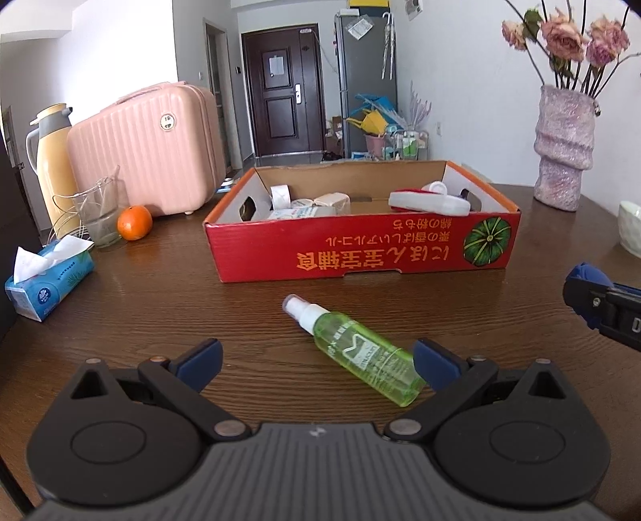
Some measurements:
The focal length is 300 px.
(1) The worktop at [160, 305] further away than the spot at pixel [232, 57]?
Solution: No.
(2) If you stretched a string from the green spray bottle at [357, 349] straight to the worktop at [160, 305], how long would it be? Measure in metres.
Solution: 0.221
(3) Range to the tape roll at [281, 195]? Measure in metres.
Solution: 0.440
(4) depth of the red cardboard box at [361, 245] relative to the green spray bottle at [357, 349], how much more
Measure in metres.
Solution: 0.094
